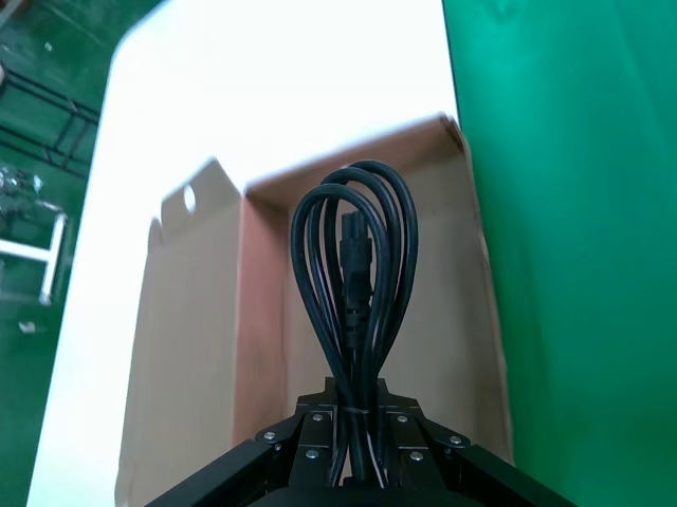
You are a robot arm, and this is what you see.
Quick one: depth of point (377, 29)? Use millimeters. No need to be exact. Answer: 374
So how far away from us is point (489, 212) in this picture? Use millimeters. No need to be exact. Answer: 280
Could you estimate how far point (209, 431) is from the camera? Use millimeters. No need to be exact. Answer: 291
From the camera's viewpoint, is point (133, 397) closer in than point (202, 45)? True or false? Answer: True
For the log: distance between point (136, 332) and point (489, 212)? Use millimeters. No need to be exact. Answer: 334
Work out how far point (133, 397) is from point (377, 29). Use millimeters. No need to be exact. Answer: 401
